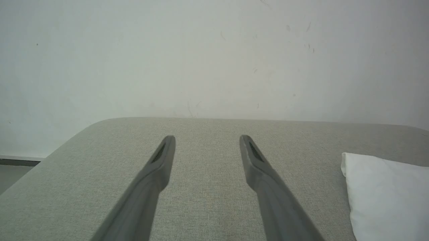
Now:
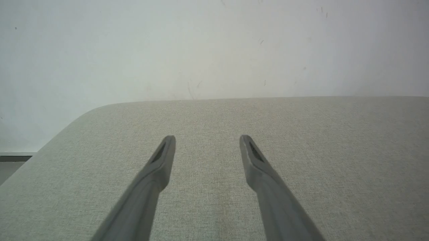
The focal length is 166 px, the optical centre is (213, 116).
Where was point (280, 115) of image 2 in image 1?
[266, 138]
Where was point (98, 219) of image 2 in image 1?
[101, 217]
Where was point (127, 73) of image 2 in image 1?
[133, 90]
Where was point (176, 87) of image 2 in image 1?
[177, 105]
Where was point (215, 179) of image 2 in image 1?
[203, 190]
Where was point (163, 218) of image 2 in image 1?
[156, 220]
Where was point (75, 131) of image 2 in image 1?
[83, 141]
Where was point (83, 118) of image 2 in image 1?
[90, 130]
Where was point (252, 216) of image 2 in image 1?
[231, 222]
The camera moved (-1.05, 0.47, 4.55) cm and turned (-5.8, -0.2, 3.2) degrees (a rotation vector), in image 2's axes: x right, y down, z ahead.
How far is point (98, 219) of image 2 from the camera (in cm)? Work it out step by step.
Same point in image 1: (101, 217)
Lens distortion: small
Without the rotation = (101, 217) rotated by (5.8, 0.2, -3.2) degrees = (113, 201)
Parallax in y = 201 - 219 = -18 px
Pixels from centre = 201 - 116 = 85 px
Depth = (focal length · move down - pixels from centre · move ahead) / parallax = (166 · 0.47 - 85 · 4.55) / (-18) = (78.02 - 386.75) / (-18) = -308.73 / (-18) = 17.2 cm
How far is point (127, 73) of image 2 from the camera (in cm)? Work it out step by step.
Same point in image 1: (133, 90)
Lens distortion: small
Without the rotation = (133, 90) rotated by (5.8, 0.2, -3.2) degrees = (130, 77)
Parallax in y = 77 - 73 = 4 px, too small to triangulate
Estimated depth ≈ 56.8 cm
